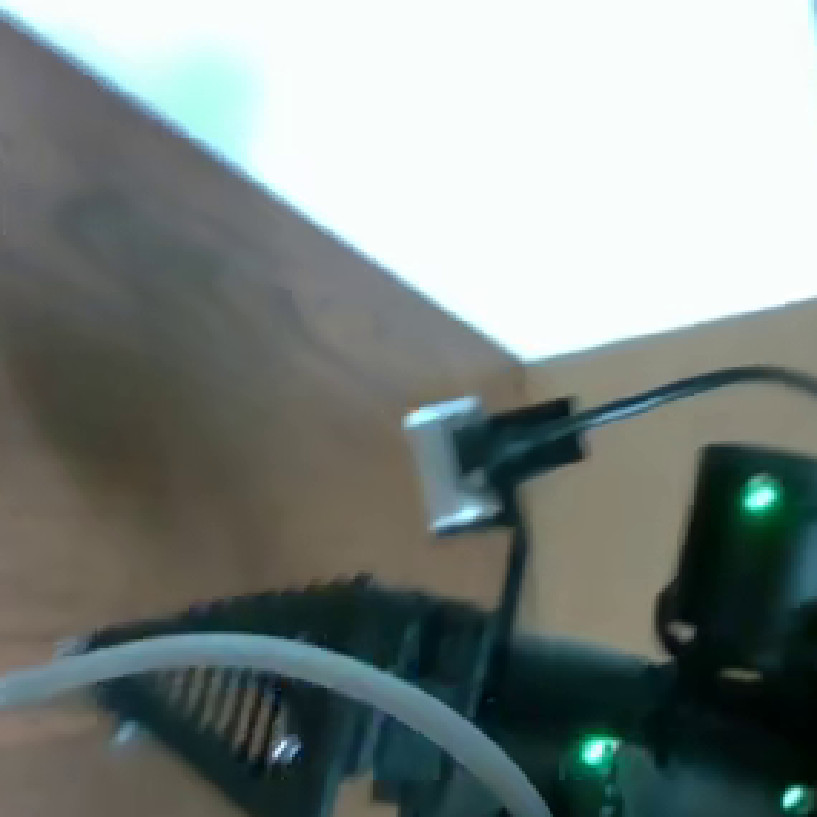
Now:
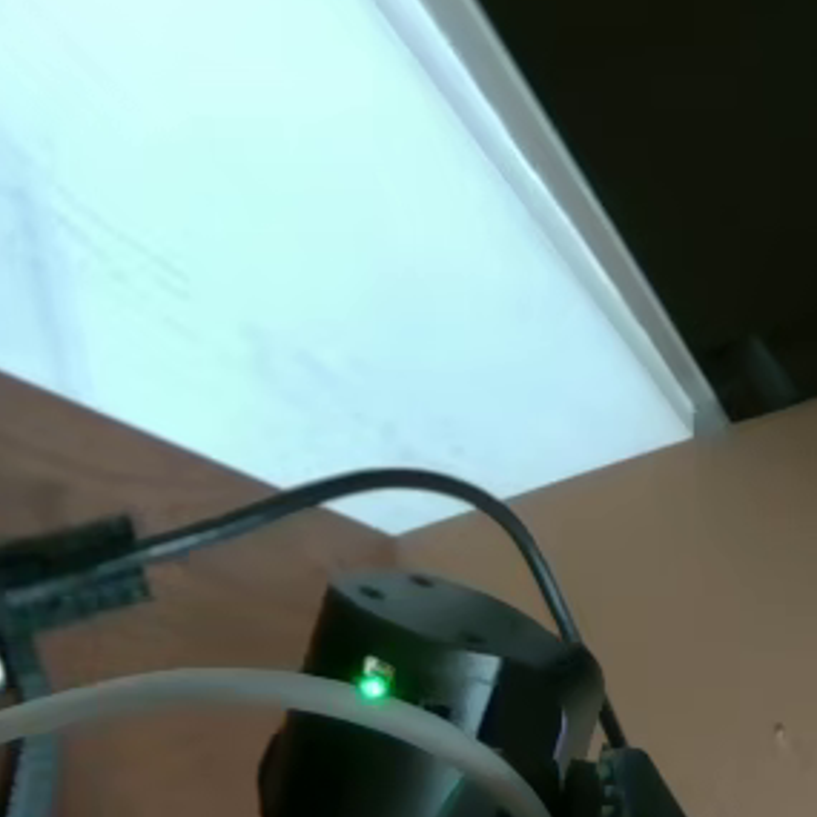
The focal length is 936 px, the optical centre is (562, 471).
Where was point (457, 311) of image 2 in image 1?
[664, 97]
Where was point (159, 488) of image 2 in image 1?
[312, 272]
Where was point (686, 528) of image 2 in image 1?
out of view
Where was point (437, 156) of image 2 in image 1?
out of view
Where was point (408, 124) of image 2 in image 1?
out of view
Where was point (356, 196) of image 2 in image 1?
out of view
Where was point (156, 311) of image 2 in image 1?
[340, 60]
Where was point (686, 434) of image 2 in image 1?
out of view
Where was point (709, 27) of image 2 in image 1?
out of view
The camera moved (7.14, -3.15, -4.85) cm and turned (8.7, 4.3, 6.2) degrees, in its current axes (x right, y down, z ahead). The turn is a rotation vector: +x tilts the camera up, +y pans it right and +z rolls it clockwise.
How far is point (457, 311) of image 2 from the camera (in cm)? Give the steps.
Match in image 1: (664, 97)
Lens distortion: small
With the camera's turn undone = (664, 97) rotated by (-8.7, -4.3, -6.2) degrees = (559, 250)
Shift in x = 559 − 457 = 102 px
Pixels from centre = 559 − 562 = -3 px
Depth = (focal length × move right − pixels from centre × move ahead) ÷ shift = (936 × 7.14 − (-3) × (-4.85)) ÷ 102 = (6683.04 − 14.55) ÷ 102 = 6668.49 ÷ 102 = 65.4 cm
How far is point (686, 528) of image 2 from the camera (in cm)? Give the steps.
Match in image 1: out of view, so can't triangulate
Depth by eye ≈ 91.6 cm
